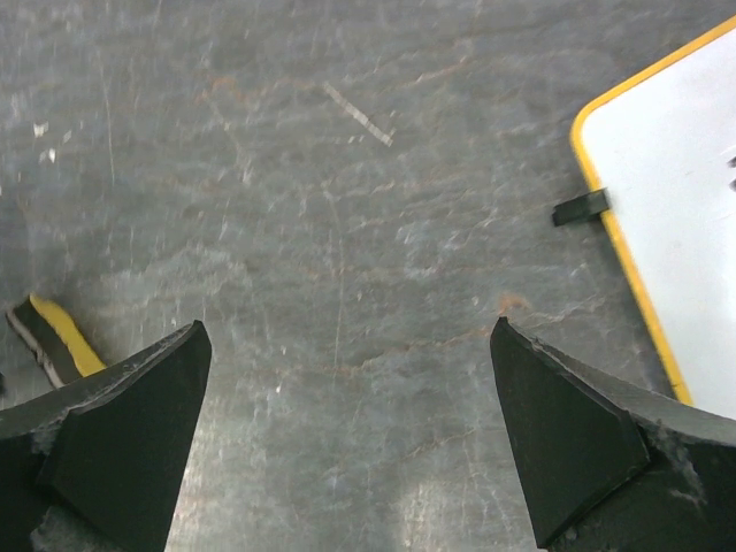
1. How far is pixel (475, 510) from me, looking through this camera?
~27.9 cm
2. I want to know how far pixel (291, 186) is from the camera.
~33.6 cm
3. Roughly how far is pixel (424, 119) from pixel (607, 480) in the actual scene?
~30.2 cm
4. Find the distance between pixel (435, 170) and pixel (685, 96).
~14.7 cm
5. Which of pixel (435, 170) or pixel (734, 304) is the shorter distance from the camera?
pixel (734, 304)
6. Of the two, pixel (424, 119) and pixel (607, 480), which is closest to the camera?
pixel (607, 480)
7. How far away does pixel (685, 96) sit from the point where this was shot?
~28.1 cm
